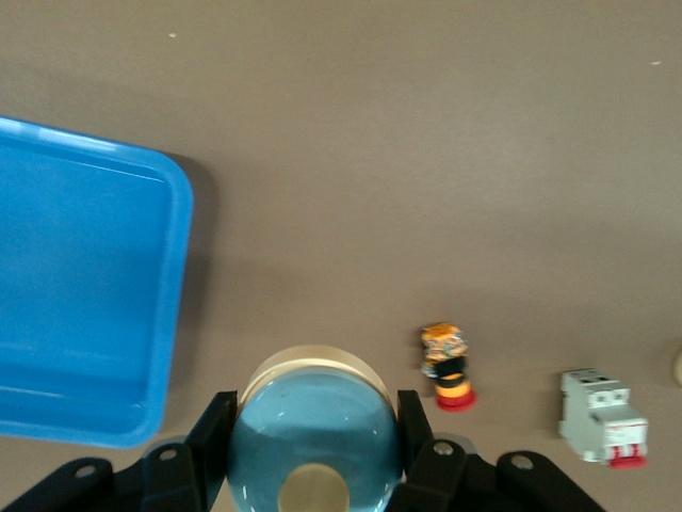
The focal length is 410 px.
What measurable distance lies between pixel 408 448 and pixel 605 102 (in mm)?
370

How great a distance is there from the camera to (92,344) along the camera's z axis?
0.369m

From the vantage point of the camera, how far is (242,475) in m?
0.129

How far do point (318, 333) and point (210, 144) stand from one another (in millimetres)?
192

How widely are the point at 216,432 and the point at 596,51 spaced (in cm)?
40.8

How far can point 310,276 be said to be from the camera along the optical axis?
37.4 centimetres

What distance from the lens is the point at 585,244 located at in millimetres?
388

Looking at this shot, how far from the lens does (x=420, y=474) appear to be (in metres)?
0.101

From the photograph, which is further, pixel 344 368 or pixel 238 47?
pixel 238 47

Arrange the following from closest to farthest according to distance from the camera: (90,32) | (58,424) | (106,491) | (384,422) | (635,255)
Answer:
(106,491)
(384,422)
(90,32)
(58,424)
(635,255)

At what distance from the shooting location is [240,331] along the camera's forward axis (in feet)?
1.248

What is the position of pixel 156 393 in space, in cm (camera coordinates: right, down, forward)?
(-16.2, 11.7, 35.5)

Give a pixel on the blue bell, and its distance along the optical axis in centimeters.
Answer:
[314,433], 12.6 centimeters

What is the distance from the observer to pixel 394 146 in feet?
1.159

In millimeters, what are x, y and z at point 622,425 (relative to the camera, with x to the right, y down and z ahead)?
(249, 149, 364)

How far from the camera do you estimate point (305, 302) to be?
1.244 feet

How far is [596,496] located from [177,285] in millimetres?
502

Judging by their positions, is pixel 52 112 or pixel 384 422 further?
pixel 52 112
